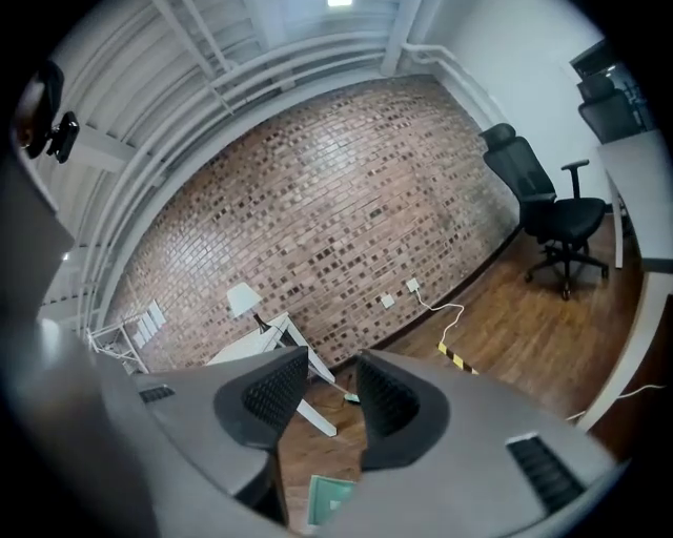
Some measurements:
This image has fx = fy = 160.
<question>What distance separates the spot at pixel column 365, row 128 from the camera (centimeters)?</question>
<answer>Roughly 105.9cm</answer>
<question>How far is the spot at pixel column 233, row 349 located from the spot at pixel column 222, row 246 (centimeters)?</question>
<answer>Roughly 81.1cm</answer>
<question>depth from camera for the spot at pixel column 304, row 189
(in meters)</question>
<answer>Roughly 1.099m</answer>
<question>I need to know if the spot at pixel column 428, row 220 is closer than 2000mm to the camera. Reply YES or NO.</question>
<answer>YES</answer>
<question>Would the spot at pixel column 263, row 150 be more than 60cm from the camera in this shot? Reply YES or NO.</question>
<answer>YES</answer>
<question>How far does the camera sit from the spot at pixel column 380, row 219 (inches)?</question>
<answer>Roughly 44.9in</answer>
